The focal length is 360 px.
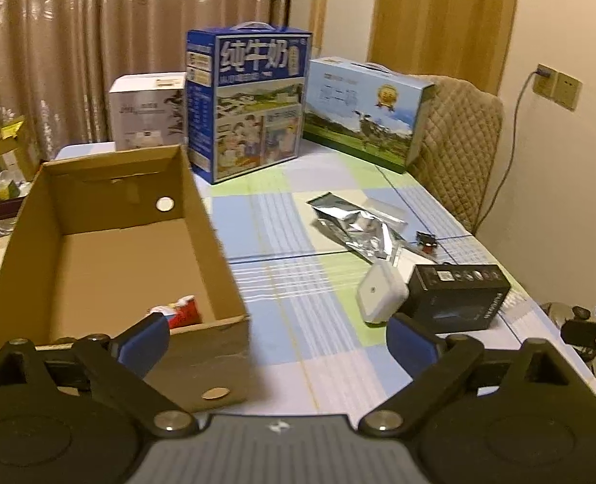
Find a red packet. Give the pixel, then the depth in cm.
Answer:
(182,310), 36.1 cm

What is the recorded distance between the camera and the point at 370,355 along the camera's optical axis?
392 mm

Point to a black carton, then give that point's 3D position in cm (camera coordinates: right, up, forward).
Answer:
[457, 291], at (18.2, -5.7, 38.0)

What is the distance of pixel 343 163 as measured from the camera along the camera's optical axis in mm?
790

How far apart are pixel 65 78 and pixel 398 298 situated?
168.9 centimetres

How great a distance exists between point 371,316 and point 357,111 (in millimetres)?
512

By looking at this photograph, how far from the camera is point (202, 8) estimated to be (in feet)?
4.25

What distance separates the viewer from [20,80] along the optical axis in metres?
1.19

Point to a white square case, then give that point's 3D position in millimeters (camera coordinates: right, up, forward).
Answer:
(380, 293), at (97, -61, 416)

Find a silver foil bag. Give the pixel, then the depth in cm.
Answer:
(356, 223), 54.3 cm

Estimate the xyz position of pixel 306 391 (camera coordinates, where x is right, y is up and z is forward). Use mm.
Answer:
(10, -153, 349)

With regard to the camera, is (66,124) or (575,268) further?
(66,124)

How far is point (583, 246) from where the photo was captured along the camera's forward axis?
2.514 feet

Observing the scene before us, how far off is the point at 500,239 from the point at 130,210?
1103 millimetres

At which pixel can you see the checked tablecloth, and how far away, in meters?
(303,306), 0.448 meters

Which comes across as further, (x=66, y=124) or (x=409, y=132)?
(x=66, y=124)

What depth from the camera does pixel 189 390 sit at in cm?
28.0

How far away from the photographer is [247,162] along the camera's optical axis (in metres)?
0.69

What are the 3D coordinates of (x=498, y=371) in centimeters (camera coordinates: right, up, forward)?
(5.4, -3.5, 8.1)

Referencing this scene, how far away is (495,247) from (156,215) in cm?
106.7

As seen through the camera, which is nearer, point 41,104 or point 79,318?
point 79,318

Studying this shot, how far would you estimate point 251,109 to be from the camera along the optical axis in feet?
2.04

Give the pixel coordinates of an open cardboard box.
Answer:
[211,262]
